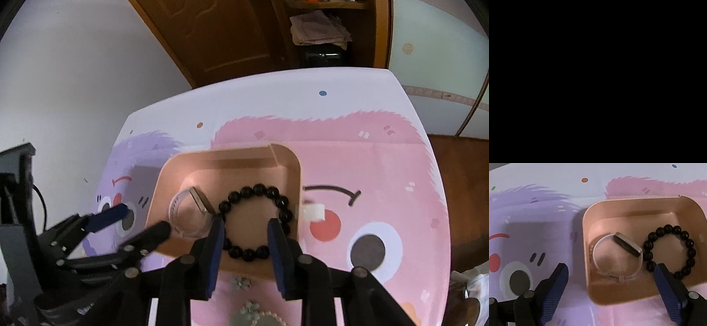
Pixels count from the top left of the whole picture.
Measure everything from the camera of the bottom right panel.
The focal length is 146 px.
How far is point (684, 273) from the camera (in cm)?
18.4
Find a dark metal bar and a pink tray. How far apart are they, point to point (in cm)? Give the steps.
Dark metal bar: at (622, 257), depth ≈ 20.2 cm
Pink tray: at (692, 215), depth ≈ 20.8 cm
Offset across the image ≈ 13.2 cm
Depth offset = 20.8 - 20.2 = 0.6 cm
Straight-line distance = √(offset across the image² + depth offset²) = √(13.2² + 0.6²) = 13.2 cm
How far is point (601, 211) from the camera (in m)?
0.205
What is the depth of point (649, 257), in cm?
19.3
